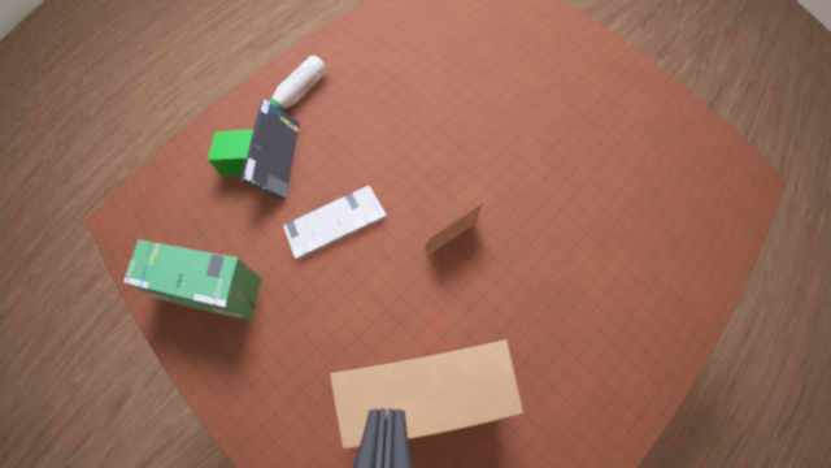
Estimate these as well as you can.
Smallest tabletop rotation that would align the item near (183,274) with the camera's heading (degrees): 80
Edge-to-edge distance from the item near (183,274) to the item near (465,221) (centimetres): 23.9
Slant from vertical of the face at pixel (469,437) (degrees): 90
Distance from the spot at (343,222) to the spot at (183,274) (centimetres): 23.7
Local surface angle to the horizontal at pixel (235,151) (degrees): 2
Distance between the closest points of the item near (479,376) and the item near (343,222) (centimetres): 18.7
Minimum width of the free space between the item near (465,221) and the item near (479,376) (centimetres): 15.2
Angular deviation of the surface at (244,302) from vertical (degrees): 0
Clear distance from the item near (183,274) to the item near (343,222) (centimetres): 5.9
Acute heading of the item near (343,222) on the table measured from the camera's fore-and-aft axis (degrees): 64
